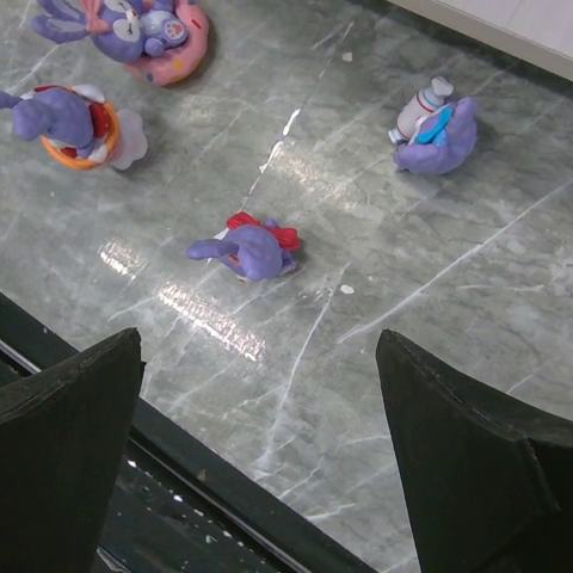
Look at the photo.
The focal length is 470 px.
[request] What is the lateral distance, with direction, from the gripper tips to the purple rabbit-eared toy at column 127, row 30? Use a full sentence.
[reply] The lateral shift required before the jaws line up with the purple rabbit-eared toy at column 127, row 30 is 8.2 centimeters to the left.
[request] How far must I push the gripper forward so the fingertips line up with the purple rabbit-eared toy at column 127, row 30? Use a full sentence.
[reply] Only counting the approach direction, the purple rabbit-eared toy at column 127, row 30 is forward of the fingertip plane by 20.4 centimeters.
